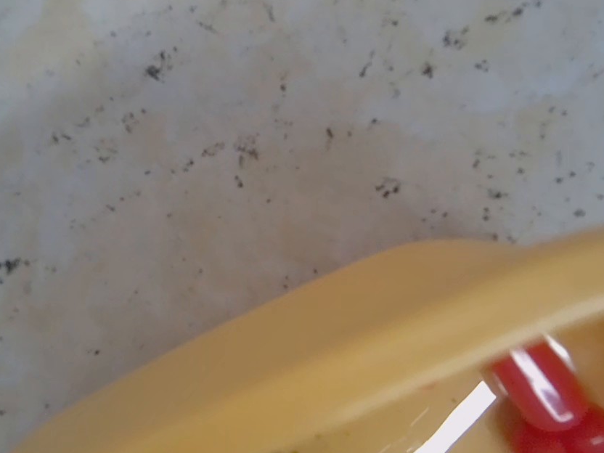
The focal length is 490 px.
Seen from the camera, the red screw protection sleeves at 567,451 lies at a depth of 11 cm.
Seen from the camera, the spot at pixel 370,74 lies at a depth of 10 cm.
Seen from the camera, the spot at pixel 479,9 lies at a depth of 11 cm.
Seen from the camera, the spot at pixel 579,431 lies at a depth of 11 cm.
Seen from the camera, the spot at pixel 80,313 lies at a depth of 10 cm.
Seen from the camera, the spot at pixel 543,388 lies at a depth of 11 cm.
